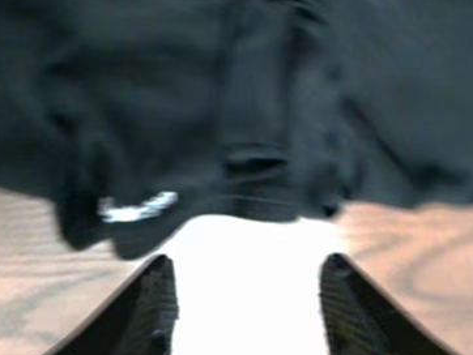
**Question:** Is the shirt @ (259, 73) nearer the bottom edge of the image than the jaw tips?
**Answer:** no

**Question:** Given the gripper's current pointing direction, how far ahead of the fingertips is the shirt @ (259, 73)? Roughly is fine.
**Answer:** 18 centimetres

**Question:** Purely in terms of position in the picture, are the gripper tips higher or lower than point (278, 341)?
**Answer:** higher

